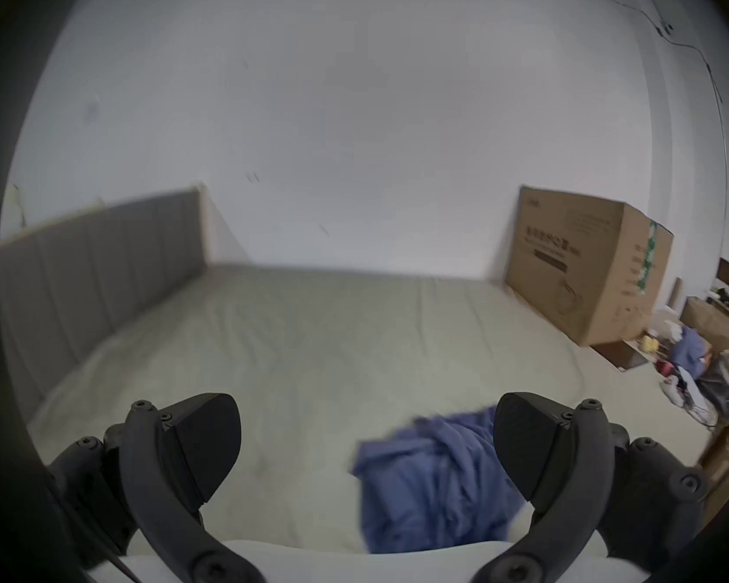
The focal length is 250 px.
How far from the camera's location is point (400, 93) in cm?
80.5

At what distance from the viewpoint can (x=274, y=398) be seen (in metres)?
0.432

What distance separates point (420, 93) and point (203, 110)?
0.990 m

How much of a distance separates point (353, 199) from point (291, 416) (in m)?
0.870

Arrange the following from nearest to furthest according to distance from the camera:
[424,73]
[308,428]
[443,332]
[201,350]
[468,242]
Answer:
[308,428] → [201,350] → [443,332] → [424,73] → [468,242]

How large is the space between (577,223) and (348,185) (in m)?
0.929

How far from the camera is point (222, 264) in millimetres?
1078

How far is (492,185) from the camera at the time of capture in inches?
38.52

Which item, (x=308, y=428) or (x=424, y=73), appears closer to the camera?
(x=308, y=428)

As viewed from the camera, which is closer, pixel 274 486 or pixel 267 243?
pixel 274 486

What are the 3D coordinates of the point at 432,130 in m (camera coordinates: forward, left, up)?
(0.878, -0.290, 0.681)

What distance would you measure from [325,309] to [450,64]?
1153 mm

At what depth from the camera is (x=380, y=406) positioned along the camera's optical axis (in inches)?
17.38

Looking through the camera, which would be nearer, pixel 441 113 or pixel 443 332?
pixel 443 332

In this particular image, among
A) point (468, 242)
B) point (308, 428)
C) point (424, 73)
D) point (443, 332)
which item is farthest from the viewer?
point (468, 242)

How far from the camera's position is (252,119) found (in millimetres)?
832

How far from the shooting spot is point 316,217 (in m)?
1.036

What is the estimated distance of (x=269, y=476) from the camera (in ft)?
0.939

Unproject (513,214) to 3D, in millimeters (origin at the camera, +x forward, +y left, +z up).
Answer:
(1036, -737, 370)

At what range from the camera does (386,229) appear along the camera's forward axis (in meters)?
1.066

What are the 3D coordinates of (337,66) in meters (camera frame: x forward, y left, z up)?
(0.745, 0.120, 0.937)

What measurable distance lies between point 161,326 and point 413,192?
1062 millimetres

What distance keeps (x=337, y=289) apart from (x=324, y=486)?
69.0 centimetres
